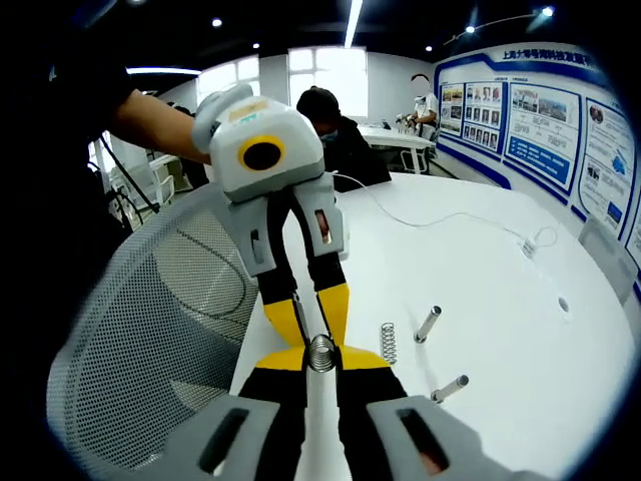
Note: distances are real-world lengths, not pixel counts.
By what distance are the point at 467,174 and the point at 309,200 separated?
379.0 centimetres

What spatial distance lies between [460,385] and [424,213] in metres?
0.437

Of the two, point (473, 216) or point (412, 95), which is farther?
point (412, 95)

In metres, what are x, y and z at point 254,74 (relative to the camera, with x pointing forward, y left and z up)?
(3.246, 1.494, 3.752)

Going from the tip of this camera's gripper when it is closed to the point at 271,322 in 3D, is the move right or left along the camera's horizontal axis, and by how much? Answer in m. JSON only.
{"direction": "left", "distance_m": 0.039}

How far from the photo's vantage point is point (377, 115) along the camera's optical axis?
12.215ft

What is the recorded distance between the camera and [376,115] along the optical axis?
146.64 inches

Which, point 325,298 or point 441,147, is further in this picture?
point 441,147

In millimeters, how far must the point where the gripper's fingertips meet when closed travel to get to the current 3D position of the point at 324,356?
10

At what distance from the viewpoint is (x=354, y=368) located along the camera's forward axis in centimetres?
8.1

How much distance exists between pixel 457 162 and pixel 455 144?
1.154 feet

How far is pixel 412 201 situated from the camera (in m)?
0.545

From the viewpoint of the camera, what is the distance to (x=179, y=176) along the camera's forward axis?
2992 millimetres

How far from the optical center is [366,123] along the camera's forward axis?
372.0 cm

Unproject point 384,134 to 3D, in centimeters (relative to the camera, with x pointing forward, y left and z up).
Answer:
(203.2, -66.4, 125.1)

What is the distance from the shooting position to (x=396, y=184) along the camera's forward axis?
0.656 meters

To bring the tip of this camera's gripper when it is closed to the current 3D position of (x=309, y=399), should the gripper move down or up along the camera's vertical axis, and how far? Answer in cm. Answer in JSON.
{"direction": "down", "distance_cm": 9.2}

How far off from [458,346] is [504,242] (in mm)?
356

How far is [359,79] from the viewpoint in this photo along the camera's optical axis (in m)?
3.299

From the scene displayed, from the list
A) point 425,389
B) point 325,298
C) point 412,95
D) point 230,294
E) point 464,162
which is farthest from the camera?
point 412,95

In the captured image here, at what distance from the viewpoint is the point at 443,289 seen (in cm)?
28.8

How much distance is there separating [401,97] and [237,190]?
15.743 feet

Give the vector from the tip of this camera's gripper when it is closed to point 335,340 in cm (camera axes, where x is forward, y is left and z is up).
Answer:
(0.4, -0.3, 0.1)

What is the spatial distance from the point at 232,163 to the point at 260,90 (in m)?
4.928

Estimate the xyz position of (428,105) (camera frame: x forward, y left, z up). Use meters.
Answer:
(1.988, -1.317, 1.800)

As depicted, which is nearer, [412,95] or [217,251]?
[217,251]

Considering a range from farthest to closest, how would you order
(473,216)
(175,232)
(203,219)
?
1. (473,216)
2. (203,219)
3. (175,232)
